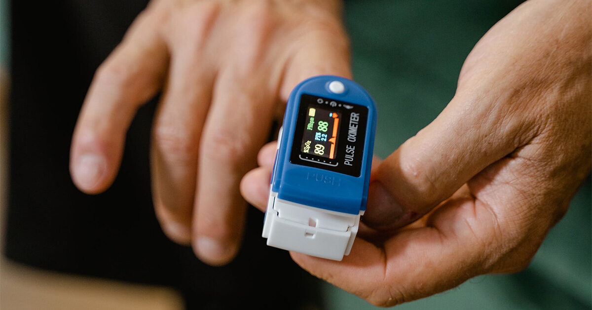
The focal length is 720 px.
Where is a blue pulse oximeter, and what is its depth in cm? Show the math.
Position in the image: (321, 168)
Edge pixels: (305, 253), (337, 77)
Apparent span = √((337 - 305)² + (253 - 77)²) = 179 px
True span ≈ 6.2 cm
Depth = focal length × true span / apparent span = 720 × 6.2 / 179 = 24.9 cm
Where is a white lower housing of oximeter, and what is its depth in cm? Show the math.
Position in the image: (309, 229)
Edge pixels: (265, 219), (354, 238)
Apparent span = √((354 - 265)² + (238 - 219)²) = 91 px
True span ≈ 3.1 cm
Depth = focal length × true span / apparent span = 720 × 3.1 / 91 = 24.5 cm
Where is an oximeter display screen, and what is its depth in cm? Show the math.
Position in the image: (329, 135)
Edge pixels: (302, 95), (358, 176)
Apparent span = √((358 - 302)² + (176 - 95)²) = 98 px
True span ≈ 3.5 cm
Depth = focal length × true span / apparent span = 720 × 3.5 / 98 = 25.7 cm
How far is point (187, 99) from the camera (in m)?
0.337
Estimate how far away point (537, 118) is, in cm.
25.3
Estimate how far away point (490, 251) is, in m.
0.264
